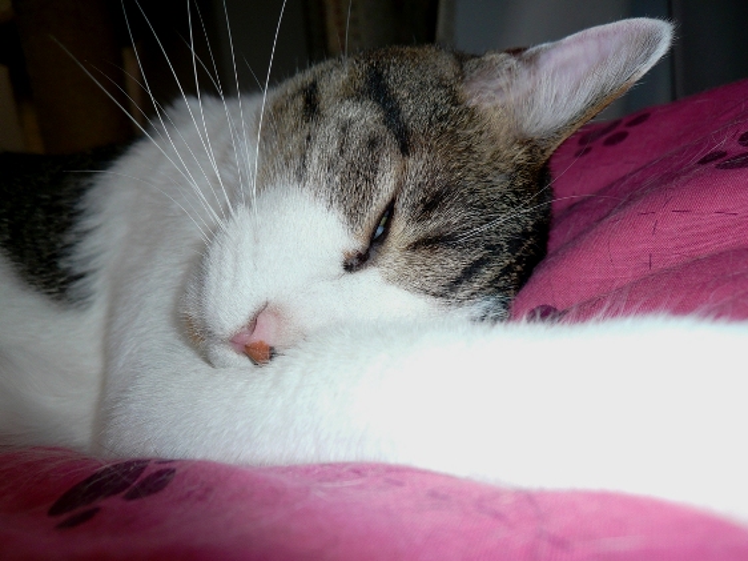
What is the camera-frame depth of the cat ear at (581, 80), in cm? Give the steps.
Edge pixels: (464, 90), (673, 37)
True size across the view ≈ 7.8 cm
Apparent size = √((673 − 464)² + (90 − 37)²) = 216 px
Focal length ≈ 600 px
Depth = focal length × true size / apparent size = 600 × 7.8 / 216 = 21.7 cm
